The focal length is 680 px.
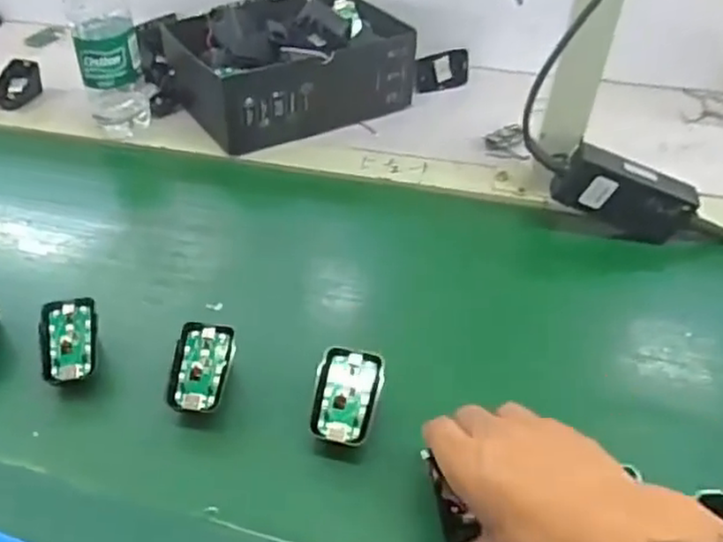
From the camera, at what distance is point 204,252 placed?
641mm

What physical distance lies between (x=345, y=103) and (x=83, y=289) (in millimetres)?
366

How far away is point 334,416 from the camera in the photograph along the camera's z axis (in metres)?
0.472

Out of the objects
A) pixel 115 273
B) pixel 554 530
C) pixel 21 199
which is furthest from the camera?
pixel 21 199

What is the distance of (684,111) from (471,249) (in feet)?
1.001

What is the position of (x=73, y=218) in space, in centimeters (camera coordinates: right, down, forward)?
(-29.4, -5.4, 66.5)

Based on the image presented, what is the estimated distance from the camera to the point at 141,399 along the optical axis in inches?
19.95

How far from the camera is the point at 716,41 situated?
0.835 m

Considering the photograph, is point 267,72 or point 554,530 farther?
point 267,72

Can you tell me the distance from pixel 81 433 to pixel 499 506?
30.7cm

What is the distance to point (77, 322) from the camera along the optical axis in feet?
1.673

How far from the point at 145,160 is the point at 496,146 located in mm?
382

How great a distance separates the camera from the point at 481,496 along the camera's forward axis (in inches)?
13.82

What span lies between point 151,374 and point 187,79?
398mm

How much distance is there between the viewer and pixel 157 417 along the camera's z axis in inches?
19.48

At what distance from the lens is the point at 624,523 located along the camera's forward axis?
11.77 inches

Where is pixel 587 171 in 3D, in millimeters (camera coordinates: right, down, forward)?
(190, -84, 613)

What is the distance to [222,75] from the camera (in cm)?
69.1

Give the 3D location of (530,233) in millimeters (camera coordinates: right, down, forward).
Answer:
(169, -37, 724)

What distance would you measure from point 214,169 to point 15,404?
331 mm

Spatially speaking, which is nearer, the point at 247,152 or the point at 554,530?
the point at 554,530

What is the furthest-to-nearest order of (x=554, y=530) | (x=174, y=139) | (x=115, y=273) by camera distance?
(x=174, y=139) > (x=115, y=273) > (x=554, y=530)

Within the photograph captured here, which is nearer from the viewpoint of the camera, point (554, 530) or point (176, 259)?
point (554, 530)
